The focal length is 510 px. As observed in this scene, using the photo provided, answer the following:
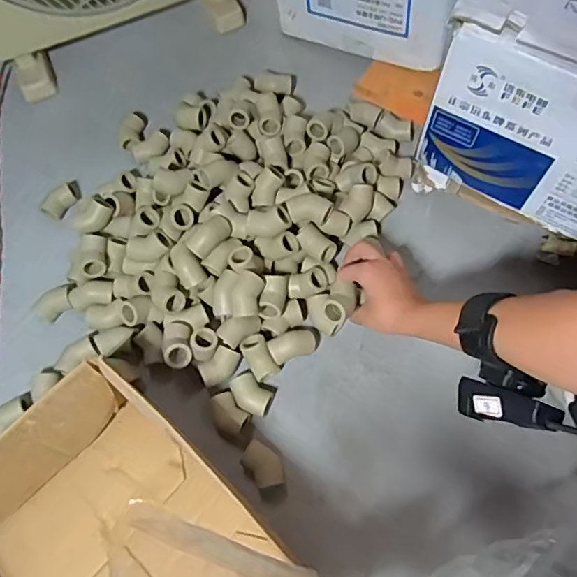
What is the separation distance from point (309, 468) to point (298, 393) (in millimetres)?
77

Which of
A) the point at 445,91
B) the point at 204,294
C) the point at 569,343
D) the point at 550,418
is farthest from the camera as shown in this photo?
the point at 204,294

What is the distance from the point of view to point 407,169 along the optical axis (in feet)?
2.069

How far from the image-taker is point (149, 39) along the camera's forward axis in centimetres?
71.6

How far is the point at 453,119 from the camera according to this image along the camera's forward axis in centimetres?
52.3

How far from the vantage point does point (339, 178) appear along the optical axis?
0.611 m

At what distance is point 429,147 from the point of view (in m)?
0.569

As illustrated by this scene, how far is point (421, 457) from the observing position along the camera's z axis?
0.523 metres

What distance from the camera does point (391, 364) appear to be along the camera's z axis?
55.9 centimetres

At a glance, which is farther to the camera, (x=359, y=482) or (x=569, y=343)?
(x=359, y=482)

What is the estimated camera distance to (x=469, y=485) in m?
0.511

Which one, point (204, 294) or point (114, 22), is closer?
point (204, 294)

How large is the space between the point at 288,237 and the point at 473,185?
21.9 centimetres

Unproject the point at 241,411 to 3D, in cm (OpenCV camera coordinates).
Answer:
(-4.8, 12.6, 52.2)

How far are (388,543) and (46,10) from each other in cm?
71.7

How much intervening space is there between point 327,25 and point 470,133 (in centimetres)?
28.5

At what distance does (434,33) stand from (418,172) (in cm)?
16.9

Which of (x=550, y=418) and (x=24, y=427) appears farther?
(x=24, y=427)

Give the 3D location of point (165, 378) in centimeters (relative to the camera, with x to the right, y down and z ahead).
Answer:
(-13.1, 9.7, 54.5)

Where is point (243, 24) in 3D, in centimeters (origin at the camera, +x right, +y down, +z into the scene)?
(-6.5, -38.3, 73.8)

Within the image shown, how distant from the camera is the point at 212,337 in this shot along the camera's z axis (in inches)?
20.95

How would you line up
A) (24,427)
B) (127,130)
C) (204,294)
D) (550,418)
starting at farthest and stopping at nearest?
(127,130) → (204,294) → (24,427) → (550,418)

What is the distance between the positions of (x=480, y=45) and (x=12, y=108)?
0.588 metres
